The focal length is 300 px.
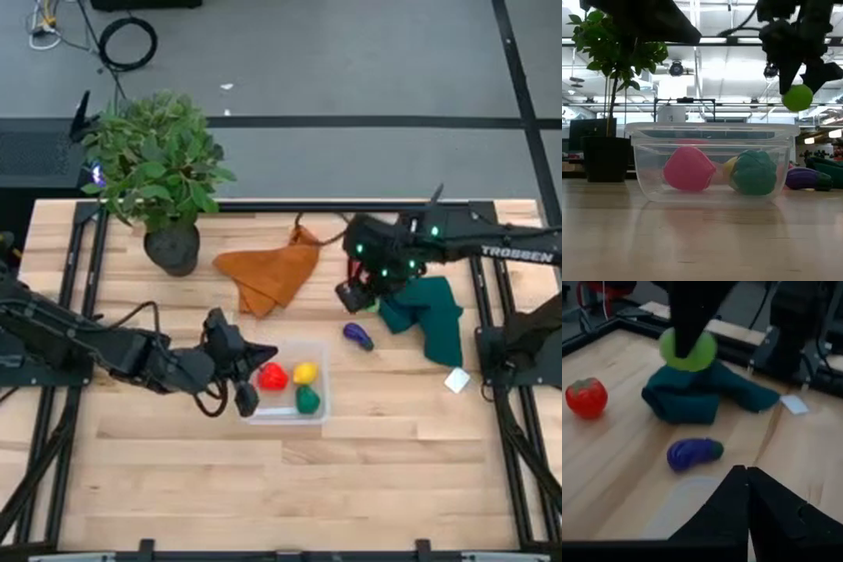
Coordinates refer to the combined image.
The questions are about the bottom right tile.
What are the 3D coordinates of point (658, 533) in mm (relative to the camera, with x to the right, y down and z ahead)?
(-45, 116, 305)

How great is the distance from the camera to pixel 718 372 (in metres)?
0.464

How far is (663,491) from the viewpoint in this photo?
0.346m

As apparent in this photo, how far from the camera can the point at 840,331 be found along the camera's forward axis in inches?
83.09

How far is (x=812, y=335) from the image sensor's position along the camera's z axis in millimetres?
514

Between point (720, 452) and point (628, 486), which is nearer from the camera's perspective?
point (628, 486)

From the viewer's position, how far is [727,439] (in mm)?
426

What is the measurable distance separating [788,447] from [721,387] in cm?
13.9

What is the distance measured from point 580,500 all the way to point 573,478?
0.111 feet

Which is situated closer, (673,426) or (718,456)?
(718,456)

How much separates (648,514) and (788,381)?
0.365 metres

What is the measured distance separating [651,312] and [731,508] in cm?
71.4

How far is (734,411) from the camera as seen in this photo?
0.477m

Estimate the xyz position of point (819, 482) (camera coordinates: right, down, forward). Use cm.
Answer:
(15.3, 8.0, 37.6)

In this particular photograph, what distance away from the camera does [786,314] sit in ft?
1.616

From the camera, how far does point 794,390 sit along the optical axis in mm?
542

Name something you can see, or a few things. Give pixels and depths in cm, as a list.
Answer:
- red tomato [587,398]: 40.7 cm

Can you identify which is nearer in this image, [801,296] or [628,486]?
[628,486]
